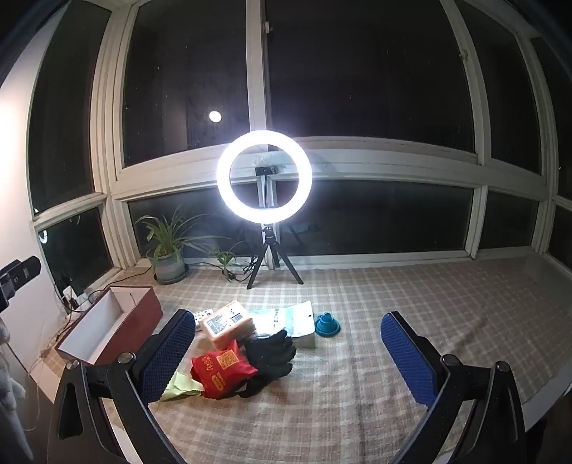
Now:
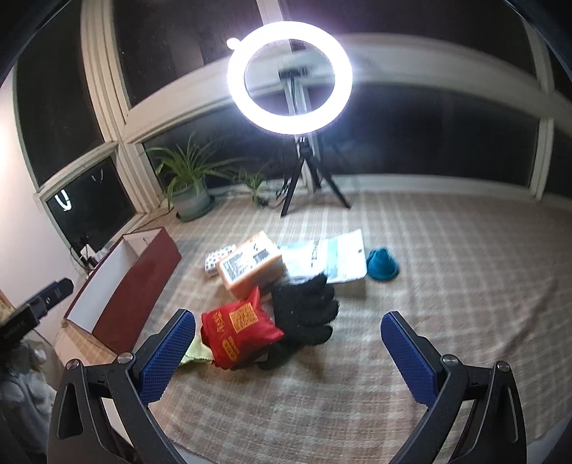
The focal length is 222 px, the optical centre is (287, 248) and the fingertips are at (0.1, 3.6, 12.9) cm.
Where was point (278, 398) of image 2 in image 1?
[256, 416]
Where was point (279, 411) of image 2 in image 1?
[258, 425]
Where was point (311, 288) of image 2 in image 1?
[275, 340]
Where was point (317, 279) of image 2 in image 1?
[279, 333]
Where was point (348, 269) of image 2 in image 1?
[301, 329]
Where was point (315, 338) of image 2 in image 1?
[281, 372]
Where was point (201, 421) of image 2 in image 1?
[195, 438]
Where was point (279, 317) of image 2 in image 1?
[252, 361]
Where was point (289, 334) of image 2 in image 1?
[261, 371]
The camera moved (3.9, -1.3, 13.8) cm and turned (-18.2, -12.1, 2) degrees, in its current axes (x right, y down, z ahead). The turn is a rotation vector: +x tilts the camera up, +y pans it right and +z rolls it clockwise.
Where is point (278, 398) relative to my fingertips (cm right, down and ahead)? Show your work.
Same point in image 1: (256, 416)
Lens distortion: too large to triangulate
Depth by eye ~ 24.2 cm
Right of the camera ~ -1.1 cm
Down from the camera ~ 19.8 cm
Offset = (right, down, depth) - fingertips = (-1.1, 19.8, 24.2) - (0.1, 3.6, 12.9) = (-1.2, 16.2, 11.3) cm
If I closed now, would that point be between the fingertips? no
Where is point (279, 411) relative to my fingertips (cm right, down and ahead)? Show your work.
Same point in image 1: (258, 425)
Lens distortion: too large to triangulate
Depth by eye ~ 22.8 cm
Right of the camera ~ -0.9 cm
Down from the camera ~ 21.0 cm
Offset = (right, down, depth) - fingertips = (-0.9, 21.0, 22.8) - (0.1, 3.6, 12.9) = (-1.0, 17.4, 9.9) cm
If I closed now, would that point be between the fingertips? no
